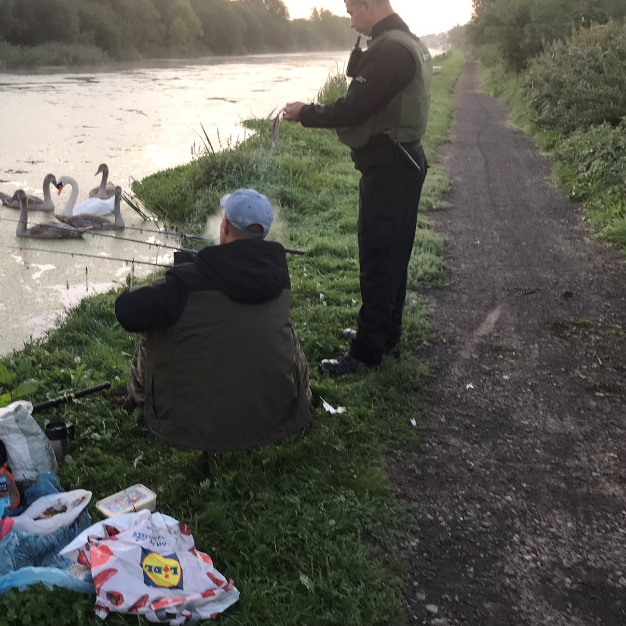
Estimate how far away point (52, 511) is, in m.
2.963
